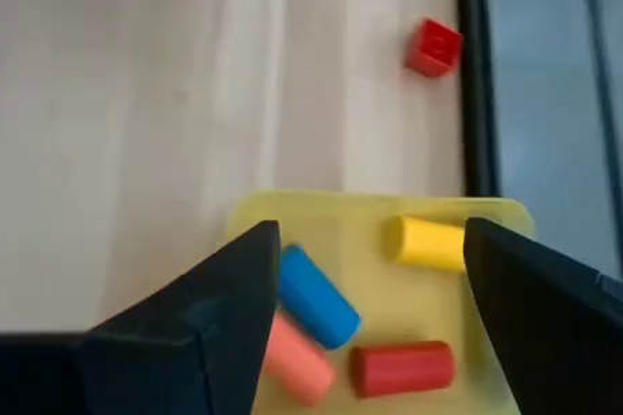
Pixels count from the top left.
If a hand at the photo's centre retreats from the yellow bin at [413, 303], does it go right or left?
left
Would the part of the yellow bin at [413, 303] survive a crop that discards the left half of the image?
yes
